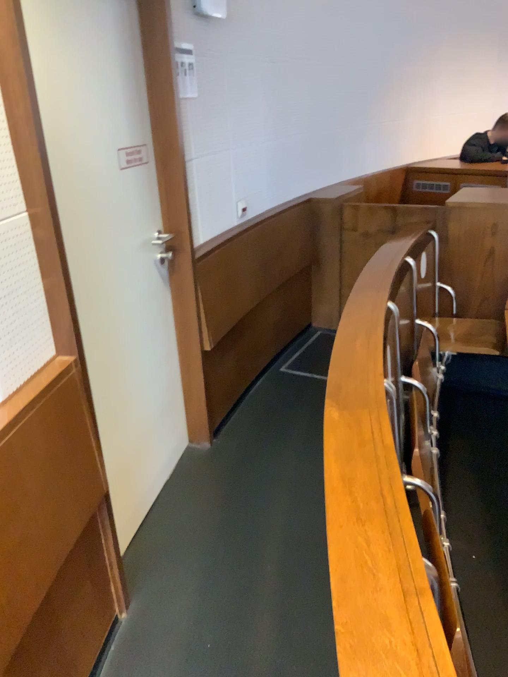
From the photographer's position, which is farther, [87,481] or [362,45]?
[362,45]

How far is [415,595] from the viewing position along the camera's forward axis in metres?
0.85

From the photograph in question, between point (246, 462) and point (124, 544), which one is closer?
point (124, 544)

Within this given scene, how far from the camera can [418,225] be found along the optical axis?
3229 mm

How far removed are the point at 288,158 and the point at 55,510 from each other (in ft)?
8.59

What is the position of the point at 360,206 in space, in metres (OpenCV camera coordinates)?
(0.67, -0.79, 3.58)

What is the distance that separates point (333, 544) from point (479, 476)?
197cm

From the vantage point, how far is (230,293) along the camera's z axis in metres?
2.73

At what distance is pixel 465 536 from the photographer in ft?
7.61

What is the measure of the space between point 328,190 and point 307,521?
249cm

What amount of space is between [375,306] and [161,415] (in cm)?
98

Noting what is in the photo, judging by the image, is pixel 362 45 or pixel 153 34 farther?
pixel 362 45

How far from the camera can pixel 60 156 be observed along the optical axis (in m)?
1.53

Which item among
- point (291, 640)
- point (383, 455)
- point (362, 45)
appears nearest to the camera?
point (383, 455)

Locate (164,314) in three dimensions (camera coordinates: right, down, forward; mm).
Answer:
(-361, -67, 2312)

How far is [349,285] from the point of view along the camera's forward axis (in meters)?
3.71

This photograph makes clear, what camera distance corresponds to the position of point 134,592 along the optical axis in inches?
72.4

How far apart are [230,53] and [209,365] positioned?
1445 millimetres

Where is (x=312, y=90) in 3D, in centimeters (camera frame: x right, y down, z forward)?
(37, -150, 354)

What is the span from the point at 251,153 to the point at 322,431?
2.04 metres

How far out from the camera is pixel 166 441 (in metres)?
2.40

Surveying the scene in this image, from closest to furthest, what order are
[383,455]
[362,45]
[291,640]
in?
1. [383,455]
2. [291,640]
3. [362,45]

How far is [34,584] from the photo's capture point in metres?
1.23
